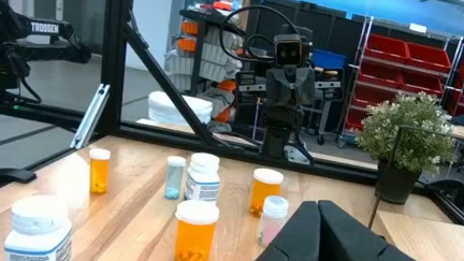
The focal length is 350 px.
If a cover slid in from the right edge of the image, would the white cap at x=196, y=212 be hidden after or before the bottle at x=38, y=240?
Before
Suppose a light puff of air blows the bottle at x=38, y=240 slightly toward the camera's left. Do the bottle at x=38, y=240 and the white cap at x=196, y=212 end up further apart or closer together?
Further apart
